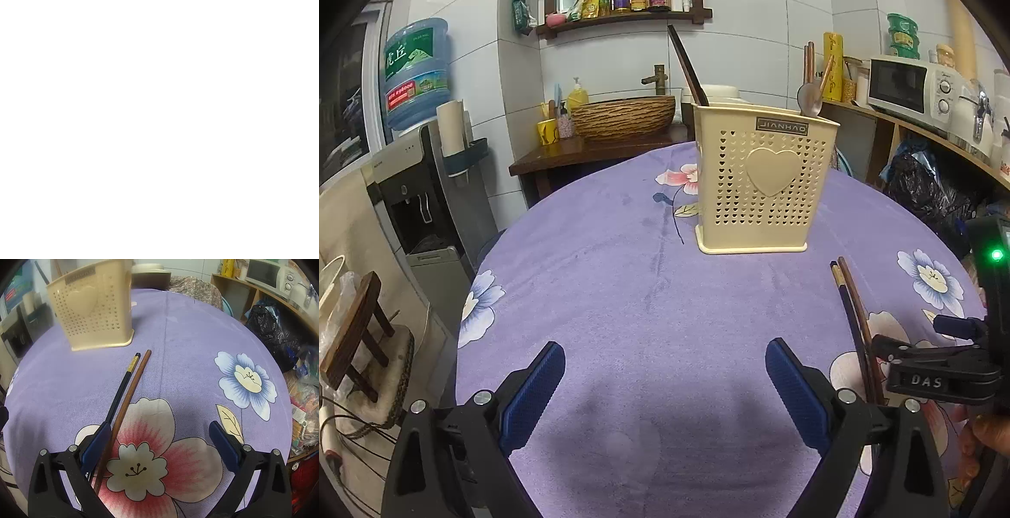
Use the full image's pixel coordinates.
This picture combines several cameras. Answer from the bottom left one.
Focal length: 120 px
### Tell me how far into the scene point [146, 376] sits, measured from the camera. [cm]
About 16.5 cm.

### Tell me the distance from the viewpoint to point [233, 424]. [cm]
I'd estimate 12.7 cm.

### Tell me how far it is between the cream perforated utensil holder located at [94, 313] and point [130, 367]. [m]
Estimated: 0.106 m.

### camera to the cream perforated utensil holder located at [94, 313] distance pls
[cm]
About 14.2 cm from the camera.

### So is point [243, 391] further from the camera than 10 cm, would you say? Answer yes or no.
yes

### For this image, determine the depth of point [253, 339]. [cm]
25.3 cm, roughly.

